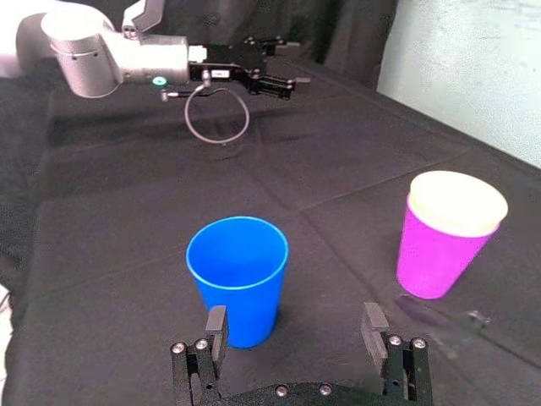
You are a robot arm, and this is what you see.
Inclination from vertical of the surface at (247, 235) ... 8°
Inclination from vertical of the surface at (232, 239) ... 7°
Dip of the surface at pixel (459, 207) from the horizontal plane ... 4°
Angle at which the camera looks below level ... 38°
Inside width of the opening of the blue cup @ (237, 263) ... 6 cm
